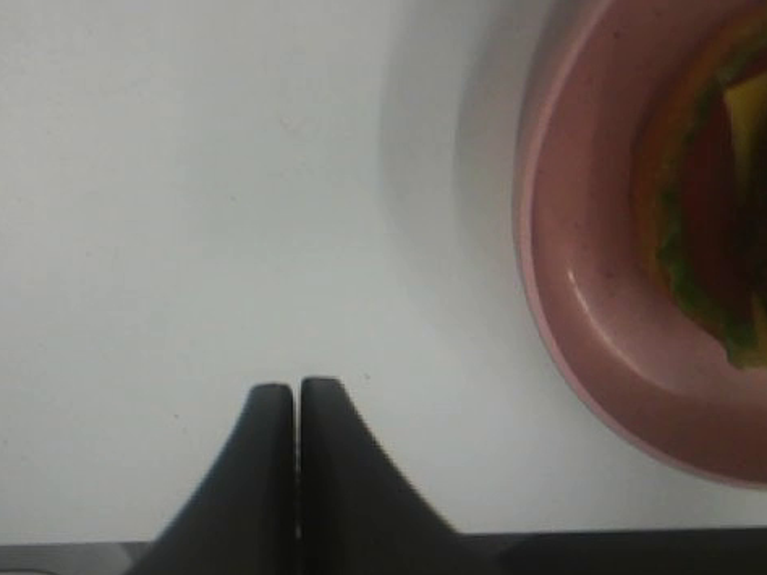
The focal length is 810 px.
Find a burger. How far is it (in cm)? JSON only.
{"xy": [725, 195], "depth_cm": 23.5}
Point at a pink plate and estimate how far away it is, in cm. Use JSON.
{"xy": [572, 243], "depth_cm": 25.0}
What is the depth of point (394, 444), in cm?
27.2
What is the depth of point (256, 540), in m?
0.076
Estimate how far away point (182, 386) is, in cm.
26.1
